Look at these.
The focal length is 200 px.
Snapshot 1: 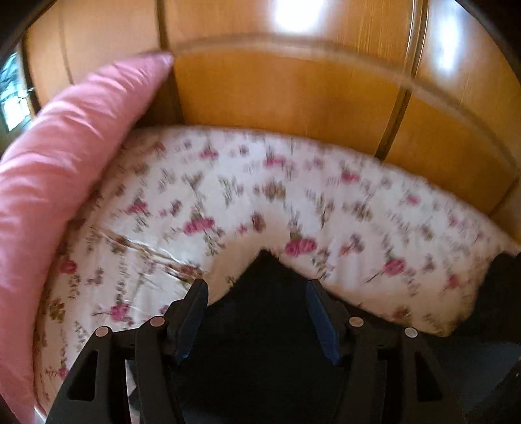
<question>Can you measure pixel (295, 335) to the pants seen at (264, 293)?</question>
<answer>Approx. 42 millimetres</answer>
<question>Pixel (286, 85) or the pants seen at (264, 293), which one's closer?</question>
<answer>The pants seen at (264, 293)</answer>
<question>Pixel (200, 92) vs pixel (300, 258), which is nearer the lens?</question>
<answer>Pixel (300, 258)</answer>
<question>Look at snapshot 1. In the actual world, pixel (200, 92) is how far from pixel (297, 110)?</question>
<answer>Approx. 169 millimetres</answer>
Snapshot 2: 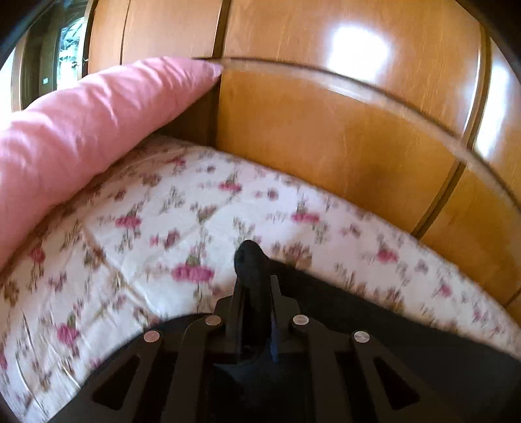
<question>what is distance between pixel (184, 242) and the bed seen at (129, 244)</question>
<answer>Approx. 50 millimetres</answer>
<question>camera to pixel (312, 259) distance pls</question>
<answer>Approx. 165 millimetres</answer>
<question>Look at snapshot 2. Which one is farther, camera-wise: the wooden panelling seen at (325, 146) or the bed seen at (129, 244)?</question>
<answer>The wooden panelling</answer>
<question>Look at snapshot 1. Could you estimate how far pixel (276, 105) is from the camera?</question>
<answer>Approx. 273 millimetres</answer>
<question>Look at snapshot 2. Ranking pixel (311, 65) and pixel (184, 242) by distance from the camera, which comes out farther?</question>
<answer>Pixel (311, 65)</answer>
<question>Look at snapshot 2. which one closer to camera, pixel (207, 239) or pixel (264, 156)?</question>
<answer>Pixel (207, 239)</answer>
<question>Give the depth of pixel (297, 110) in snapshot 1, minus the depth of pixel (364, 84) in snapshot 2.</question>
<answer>96 millimetres</answer>
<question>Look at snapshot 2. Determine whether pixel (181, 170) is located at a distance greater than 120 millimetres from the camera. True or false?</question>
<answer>True</answer>
